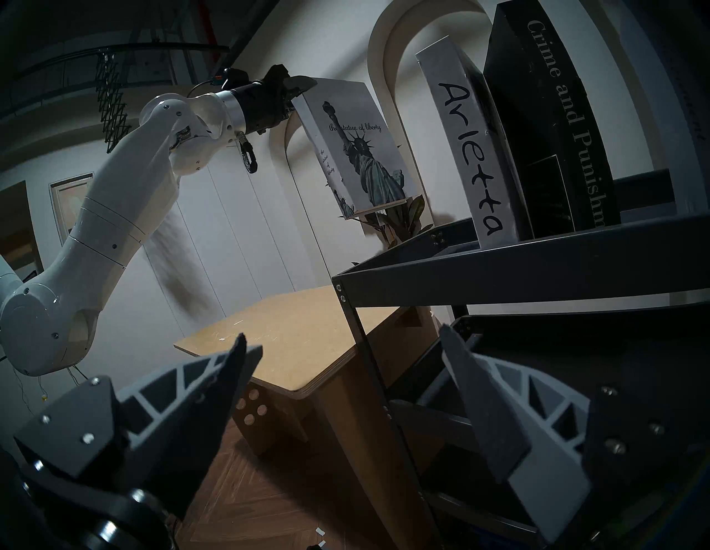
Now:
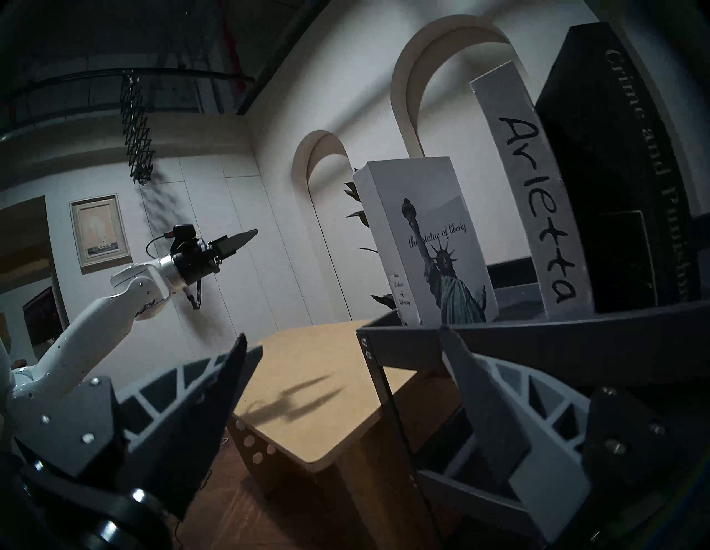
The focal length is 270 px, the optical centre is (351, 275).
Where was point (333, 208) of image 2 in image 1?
[311, 178]
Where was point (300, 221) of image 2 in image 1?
[279, 191]
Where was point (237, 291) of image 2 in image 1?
[219, 264]
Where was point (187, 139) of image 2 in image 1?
hidden
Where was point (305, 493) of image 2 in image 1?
[296, 450]
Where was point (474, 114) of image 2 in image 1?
hidden
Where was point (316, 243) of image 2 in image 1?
[296, 213]
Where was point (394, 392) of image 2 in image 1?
[367, 332]
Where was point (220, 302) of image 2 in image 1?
[204, 275]
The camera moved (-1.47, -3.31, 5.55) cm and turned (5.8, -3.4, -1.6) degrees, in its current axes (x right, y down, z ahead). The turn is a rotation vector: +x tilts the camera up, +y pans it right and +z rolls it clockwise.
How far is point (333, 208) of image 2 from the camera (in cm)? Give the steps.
Match in image 1: (311, 178)
Lens distortion: small
Without the rotation = (311, 178) rotated by (-5.8, 3.4, 1.6) degrees = (330, 208)
Parallax in x = 330 − 333 = -3 px, too small to triangulate
Depth ≈ 256.4 cm
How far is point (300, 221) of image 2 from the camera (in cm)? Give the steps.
Match in image 1: (279, 191)
Lens distortion: small
Without the rotation = (279, 191) rotated by (-5.8, 3.4, 1.6) degrees = (299, 219)
Parallax in y = 219 − 221 = -2 px, too small to triangulate
Depth ≈ 263.6 cm
